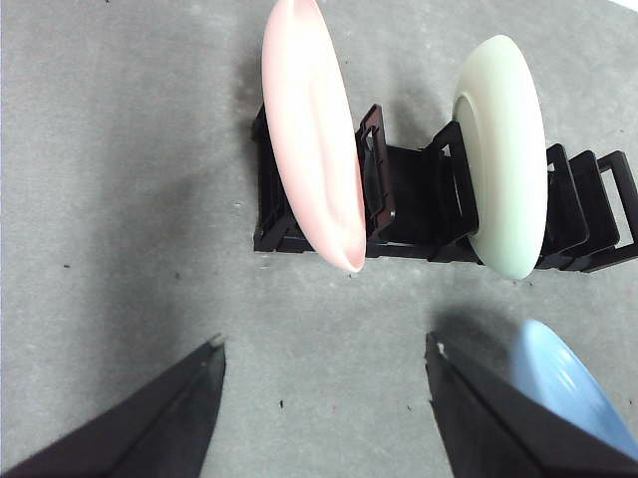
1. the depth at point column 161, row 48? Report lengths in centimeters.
I'd estimate 40.6 centimeters.
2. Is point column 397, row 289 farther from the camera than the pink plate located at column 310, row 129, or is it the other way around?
Point column 397, row 289.
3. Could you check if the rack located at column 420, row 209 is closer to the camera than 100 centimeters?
yep
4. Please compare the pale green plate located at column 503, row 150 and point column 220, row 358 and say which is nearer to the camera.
Point column 220, row 358 is nearer the lens.
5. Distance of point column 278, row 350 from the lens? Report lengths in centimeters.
Approximately 35.2 centimeters.
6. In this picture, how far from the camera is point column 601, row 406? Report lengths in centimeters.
It's roughly 35.2 centimeters from the lens.
